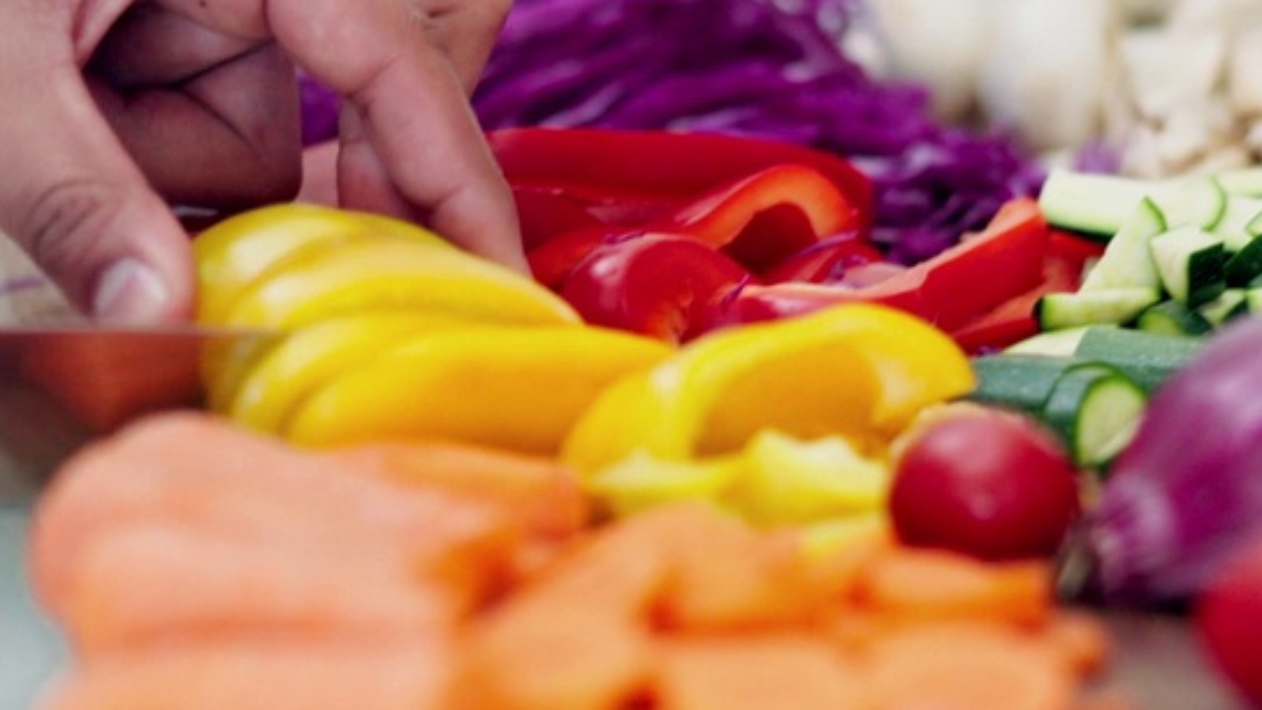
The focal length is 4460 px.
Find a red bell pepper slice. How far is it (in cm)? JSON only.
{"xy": [657, 163], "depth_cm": 112.9}
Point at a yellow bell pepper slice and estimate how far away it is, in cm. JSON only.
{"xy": [775, 386], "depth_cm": 93.3}
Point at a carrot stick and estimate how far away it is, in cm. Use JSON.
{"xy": [242, 497], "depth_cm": 83.9}
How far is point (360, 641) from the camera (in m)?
0.787
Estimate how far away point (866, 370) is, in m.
0.949
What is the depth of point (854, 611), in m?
0.835
